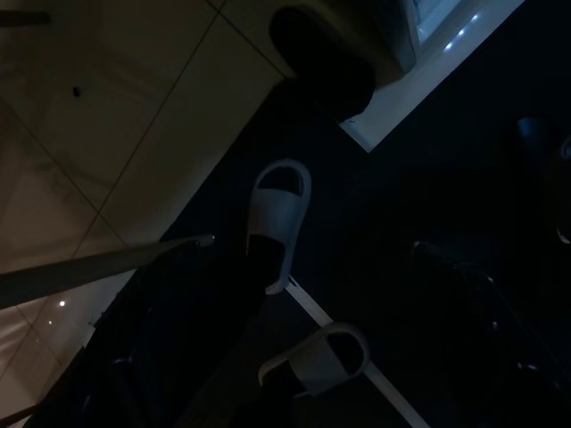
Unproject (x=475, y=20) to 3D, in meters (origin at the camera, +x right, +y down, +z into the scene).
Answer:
(0.266, -0.277, 0.520)

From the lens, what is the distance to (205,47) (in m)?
0.657

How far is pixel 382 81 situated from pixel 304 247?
0.303 metres

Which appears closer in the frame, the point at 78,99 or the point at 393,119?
the point at 393,119

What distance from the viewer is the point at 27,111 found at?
860 mm

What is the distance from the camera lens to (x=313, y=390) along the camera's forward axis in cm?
64.9

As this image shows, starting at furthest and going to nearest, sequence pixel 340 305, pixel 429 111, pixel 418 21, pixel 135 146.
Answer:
pixel 135 146
pixel 340 305
pixel 429 111
pixel 418 21

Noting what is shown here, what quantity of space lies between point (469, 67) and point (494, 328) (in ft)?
1.851

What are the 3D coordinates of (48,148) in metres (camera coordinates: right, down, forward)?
(-0.570, -0.151, 0.849)

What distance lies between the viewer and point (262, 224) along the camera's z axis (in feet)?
2.054

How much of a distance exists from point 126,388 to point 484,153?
586mm

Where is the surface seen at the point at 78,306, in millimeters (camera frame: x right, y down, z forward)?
(-508, 224, 862)

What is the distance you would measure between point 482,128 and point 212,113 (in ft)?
1.487

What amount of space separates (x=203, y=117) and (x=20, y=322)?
2.459ft

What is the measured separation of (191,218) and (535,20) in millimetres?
642

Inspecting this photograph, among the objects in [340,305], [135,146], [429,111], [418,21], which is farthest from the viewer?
[135,146]

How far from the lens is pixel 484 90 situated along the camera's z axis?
530mm

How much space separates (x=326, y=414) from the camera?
0.671 meters

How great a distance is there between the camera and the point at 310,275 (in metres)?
0.650

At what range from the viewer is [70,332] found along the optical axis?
2.885 feet

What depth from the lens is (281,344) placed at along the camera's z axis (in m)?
0.684

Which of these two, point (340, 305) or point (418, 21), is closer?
point (418, 21)

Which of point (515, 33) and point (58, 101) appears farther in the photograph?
point (58, 101)
